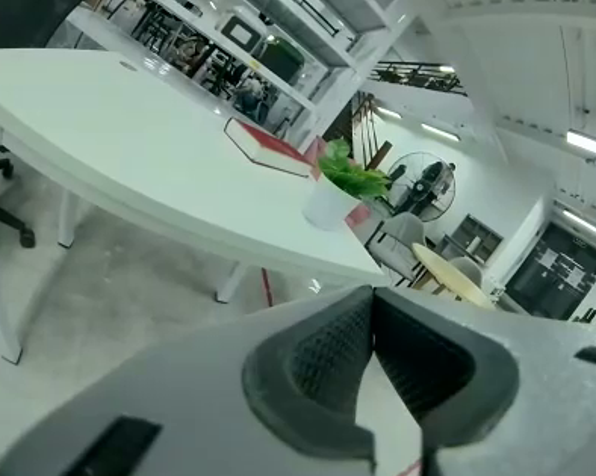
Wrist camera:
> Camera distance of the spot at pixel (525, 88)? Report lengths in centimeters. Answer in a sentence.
The spot at pixel (525, 88) lies at roughly 137.2 centimeters from the camera.
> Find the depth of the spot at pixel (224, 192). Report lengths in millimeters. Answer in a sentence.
The distance from the camera to the spot at pixel (224, 192) is 372 millimeters.
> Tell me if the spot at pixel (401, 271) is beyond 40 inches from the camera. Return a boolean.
true
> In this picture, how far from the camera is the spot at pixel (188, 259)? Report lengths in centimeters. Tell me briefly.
The spot at pixel (188, 259) sits 125.8 centimeters from the camera.
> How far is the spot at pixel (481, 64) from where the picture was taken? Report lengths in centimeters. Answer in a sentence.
From the viewpoint of this photo, the spot at pixel (481, 64) is 162.5 centimeters away.
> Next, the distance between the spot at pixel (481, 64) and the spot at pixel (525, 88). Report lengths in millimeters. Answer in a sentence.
The Euclidean distance from the spot at pixel (481, 64) to the spot at pixel (525, 88) measures 650 millimeters.
